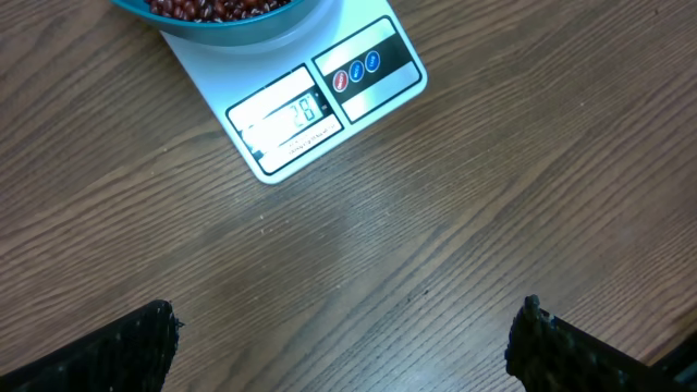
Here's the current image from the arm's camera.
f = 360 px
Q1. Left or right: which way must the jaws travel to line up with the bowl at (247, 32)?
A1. left

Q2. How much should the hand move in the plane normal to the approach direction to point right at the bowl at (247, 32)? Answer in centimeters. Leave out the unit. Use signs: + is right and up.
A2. -5.9, 6.8

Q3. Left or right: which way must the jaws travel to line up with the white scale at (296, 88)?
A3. left

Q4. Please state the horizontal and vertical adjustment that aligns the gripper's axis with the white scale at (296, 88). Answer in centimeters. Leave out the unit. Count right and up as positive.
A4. -3.8, 3.0

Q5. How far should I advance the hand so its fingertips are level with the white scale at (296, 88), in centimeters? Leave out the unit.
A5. 19.4

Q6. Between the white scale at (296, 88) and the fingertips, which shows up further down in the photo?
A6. the fingertips

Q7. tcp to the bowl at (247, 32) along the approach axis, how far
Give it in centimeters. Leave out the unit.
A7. 15.7

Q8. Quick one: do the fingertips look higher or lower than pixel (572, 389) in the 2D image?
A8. higher

